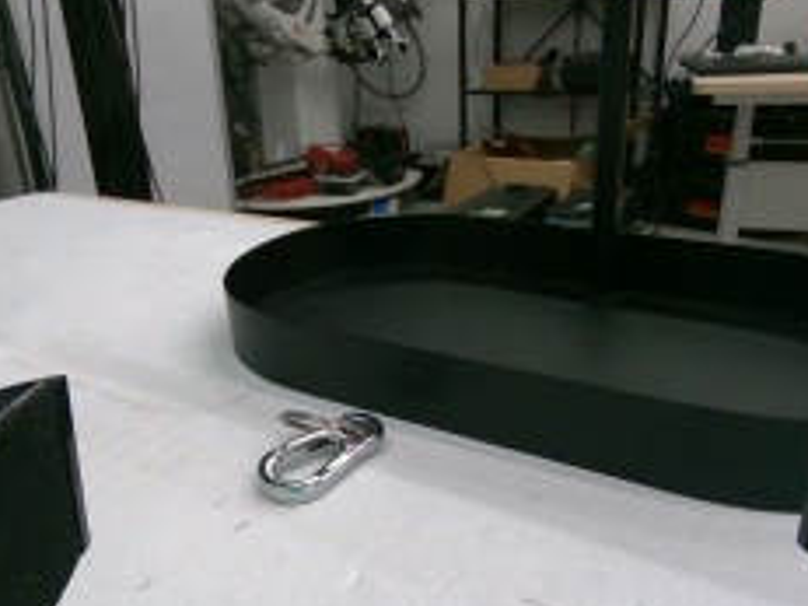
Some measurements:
Query: Grasp planning: width of the clip near (320, 450) (cm)?
Result: I'd say 3.5 centimeters.
Query: How far off is the clip near (320, 450) from the tray near (596, 390) (cm)?
Result: It comes to 9.1 centimeters.
